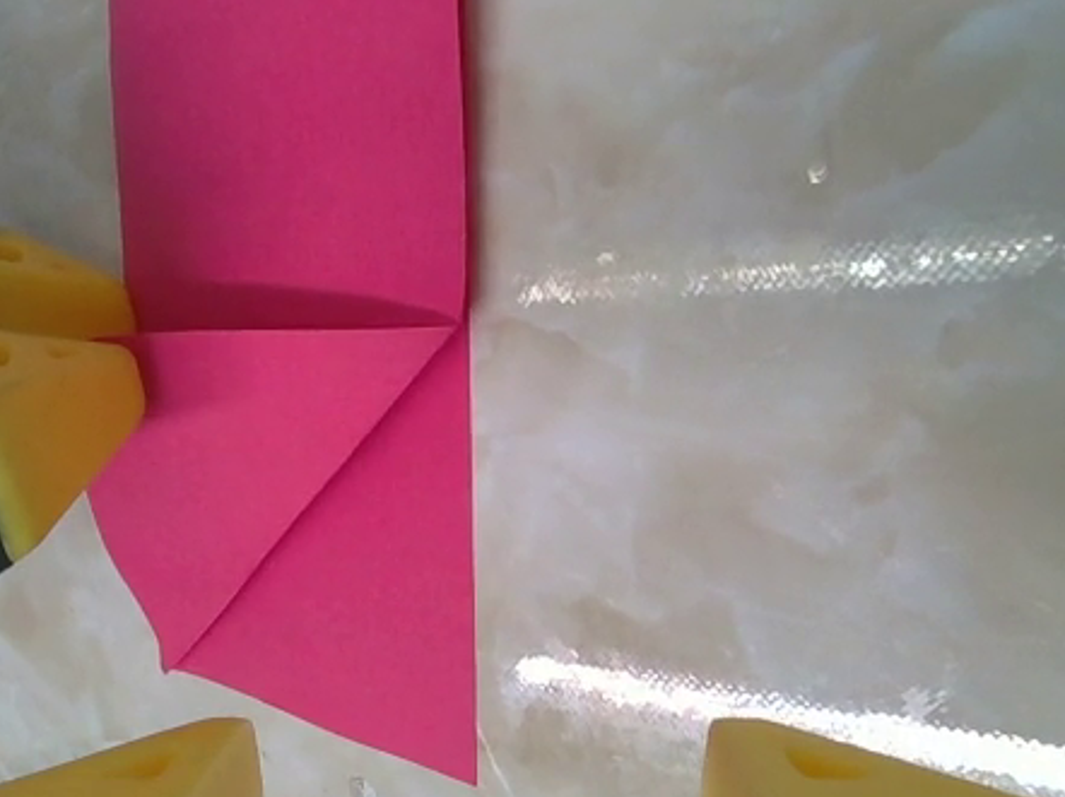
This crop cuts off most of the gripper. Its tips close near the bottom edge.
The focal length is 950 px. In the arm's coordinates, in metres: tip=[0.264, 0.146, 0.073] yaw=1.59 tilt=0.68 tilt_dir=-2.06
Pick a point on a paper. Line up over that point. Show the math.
Paper: at (287, 502)
Going straight down, the gripper lands at: (725, 583)
Error right in the image ≈ -0.095 m
Error up in the image ≈ 0.000 m
Image right, in the arm's axes = (cos(yaw), sin(yaw)) = (cos(1.59), sin(1.59)) = (-0.019, 1.000)
Image up, in the arm's axes = (-sin(yaw), cos(yaw)) = (-1.000, -0.019)
Move = error right · image right + error up · image up = -0.095 · (-0.019, 1.000) + 0.000 · (-1.000, -0.019) = (0.002, -0.095) m
New position = tip + move = (0.264, 0.146) + (0.002, -0.095) = (0.266, 0.051) m
Distance to move = √(0.002² + (-0.095)²) = 0.095 m
Lined up before the move (within 0.02 m)? 0.095 ≥ 0.02, so no
